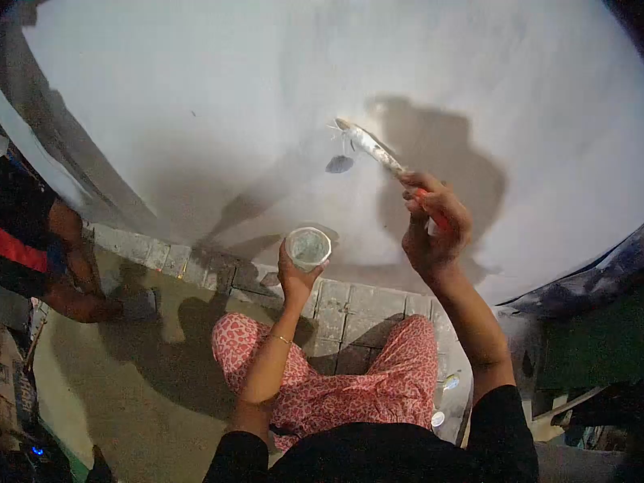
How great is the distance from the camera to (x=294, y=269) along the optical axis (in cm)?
47.9

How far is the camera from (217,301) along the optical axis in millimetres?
847

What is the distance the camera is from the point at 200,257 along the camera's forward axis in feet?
3.050

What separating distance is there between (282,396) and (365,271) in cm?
57.2

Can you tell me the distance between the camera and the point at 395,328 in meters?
0.753

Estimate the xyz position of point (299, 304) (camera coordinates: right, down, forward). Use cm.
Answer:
(-4.2, 12.0, 46.1)

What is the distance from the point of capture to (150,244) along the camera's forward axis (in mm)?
919

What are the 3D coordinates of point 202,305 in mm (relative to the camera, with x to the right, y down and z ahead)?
(-446, 242, 829)

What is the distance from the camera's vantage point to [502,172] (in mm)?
318

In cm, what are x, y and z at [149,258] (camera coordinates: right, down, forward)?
(-74.2, 7.3, 87.8)

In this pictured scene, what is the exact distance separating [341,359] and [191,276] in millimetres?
648

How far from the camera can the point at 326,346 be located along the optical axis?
80.3 centimetres

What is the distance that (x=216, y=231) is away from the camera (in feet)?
2.450

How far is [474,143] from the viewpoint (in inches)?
10.88

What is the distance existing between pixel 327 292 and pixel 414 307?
0.336 metres

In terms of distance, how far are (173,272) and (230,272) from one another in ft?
0.832
